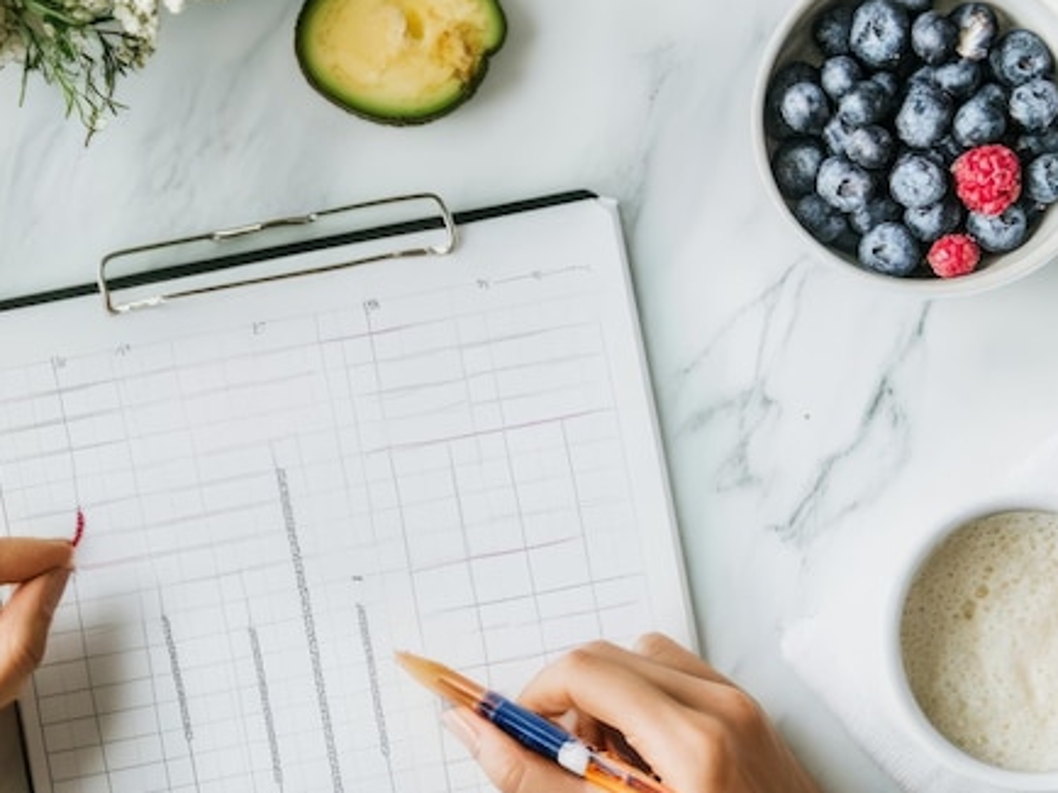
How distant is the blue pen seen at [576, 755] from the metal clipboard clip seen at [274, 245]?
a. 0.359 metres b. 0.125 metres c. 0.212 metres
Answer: c
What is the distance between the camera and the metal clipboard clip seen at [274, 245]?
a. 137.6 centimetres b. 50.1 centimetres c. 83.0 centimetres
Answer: c
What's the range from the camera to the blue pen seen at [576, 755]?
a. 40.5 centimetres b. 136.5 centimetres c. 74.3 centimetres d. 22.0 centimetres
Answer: c
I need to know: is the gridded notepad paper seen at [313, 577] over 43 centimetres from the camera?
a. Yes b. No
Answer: a
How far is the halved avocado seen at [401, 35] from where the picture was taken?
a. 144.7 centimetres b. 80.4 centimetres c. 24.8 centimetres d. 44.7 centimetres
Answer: b
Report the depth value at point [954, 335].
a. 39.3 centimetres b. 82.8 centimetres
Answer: b
